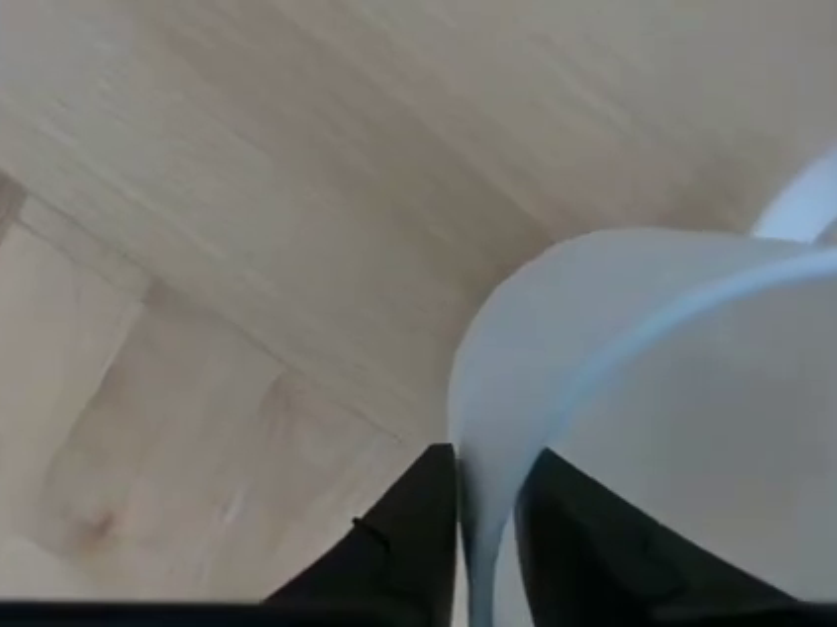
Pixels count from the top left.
**Robot, how far are your fingertips from the white handled mug near (794, 386), in cm? Tell me briefly.**
About 10.0cm from the white handled mug near (794, 386).

